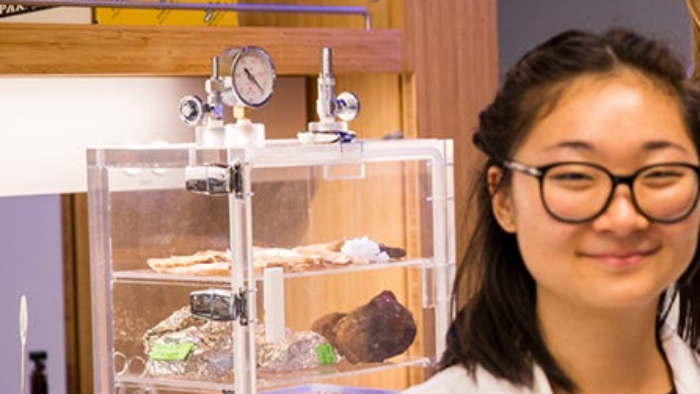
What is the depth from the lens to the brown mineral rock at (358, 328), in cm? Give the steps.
Opposite edges: (333, 347), (413, 314)
Real size parallel to the image plane ~ 15.4 cm
Apparent size = sqrt((413 - 333)**2 + (347 - 314)**2) = 87 px
Focal length ~ 1650 px
Distance from the camera = focal length * real size / apparent size = 1650 * 15.4 / 87 = 292.1 cm
